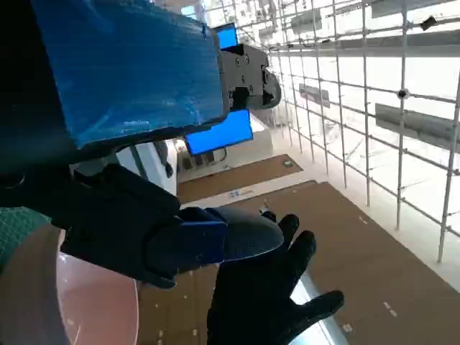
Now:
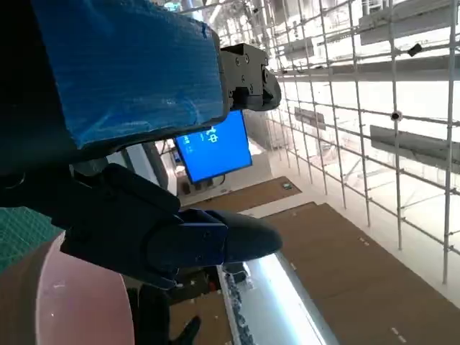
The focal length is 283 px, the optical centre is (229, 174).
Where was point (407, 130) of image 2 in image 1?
[414, 109]
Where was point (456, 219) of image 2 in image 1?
[455, 200]
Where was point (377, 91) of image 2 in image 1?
[385, 67]
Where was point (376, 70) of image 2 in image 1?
[385, 45]
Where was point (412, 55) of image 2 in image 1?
[424, 29]
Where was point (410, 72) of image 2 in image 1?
[421, 48]
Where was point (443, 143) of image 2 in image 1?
[450, 123]
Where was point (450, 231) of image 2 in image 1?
[448, 211]
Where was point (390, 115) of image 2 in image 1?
[397, 93]
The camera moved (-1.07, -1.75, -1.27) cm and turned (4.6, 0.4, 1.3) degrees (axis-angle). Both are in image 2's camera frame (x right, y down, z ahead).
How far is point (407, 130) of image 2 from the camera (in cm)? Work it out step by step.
Match in image 1: (414, 109)
Lens distortion: small
Corrected for the turn = (414, 109) rotated by (-4.6, -0.4, -1.3) degrees = (407, 129)
Shift in y = 129 - 130 = -1 px, too small to triangulate
Estimated depth ~ 287.0 cm
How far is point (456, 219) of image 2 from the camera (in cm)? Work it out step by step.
Match in image 1: (455, 200)
Lens distortion: small
Corrected for the turn = (455, 200) rotated by (-4.6, -0.4, -1.3) degrees = (455, 218)
Shift in x = 455 - 456 = -1 px, too small to triangulate
Estimated depth ~ 259.6 cm
